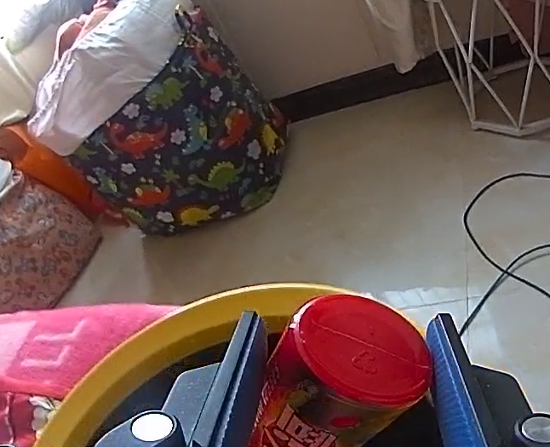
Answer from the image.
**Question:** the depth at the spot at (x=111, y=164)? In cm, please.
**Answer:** 124.8 cm

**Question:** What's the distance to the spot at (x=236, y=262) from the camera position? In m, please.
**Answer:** 1.249 m

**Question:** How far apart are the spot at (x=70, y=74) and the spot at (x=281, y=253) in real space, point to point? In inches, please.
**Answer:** 25.0 in

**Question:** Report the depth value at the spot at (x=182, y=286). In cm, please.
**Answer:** 128.5 cm

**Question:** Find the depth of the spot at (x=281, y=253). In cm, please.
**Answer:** 119.1 cm

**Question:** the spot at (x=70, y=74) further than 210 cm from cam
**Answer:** No

